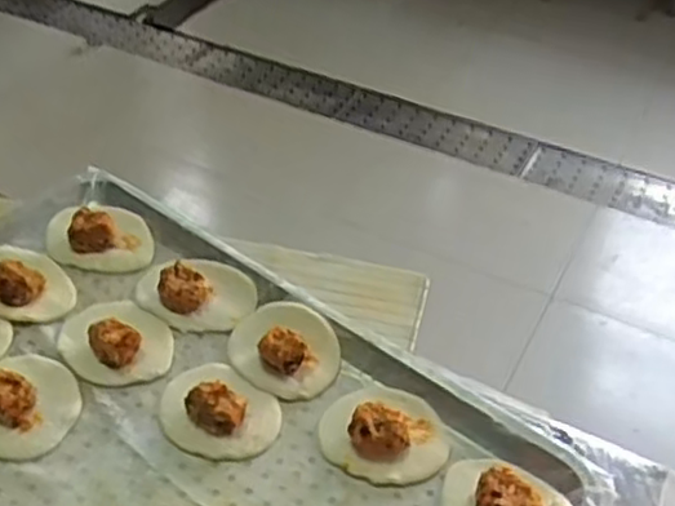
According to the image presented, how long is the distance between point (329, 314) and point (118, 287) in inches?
7.44

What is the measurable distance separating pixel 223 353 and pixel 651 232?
1663mm

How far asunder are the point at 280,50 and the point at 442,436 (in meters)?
2.199

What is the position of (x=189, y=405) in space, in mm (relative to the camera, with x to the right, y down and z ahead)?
(-113, 116, 627)

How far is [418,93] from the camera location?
8.752ft

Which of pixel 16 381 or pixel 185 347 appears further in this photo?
pixel 185 347

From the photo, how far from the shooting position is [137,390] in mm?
658

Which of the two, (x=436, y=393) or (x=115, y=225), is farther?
(x=115, y=225)

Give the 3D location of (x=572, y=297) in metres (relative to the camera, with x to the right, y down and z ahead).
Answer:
(0.534, 0.102, 1.892)

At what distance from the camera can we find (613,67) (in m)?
2.476

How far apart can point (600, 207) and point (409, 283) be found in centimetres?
152.6

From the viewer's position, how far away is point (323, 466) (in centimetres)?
61.8

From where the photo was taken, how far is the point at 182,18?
100.61 inches

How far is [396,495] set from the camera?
603mm

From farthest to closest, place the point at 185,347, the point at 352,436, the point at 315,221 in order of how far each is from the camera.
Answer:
the point at 315,221 → the point at 185,347 → the point at 352,436

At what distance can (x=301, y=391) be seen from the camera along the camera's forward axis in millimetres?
663

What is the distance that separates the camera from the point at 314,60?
2.708 meters

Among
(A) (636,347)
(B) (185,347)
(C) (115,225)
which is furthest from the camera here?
(A) (636,347)

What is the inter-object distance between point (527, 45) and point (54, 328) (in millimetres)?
2122

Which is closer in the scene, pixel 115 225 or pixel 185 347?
pixel 185 347

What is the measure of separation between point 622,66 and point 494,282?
3.231 ft

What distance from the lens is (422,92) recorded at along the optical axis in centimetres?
267.9

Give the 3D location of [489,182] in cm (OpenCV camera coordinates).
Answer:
(40.1, -18.4, 220.3)
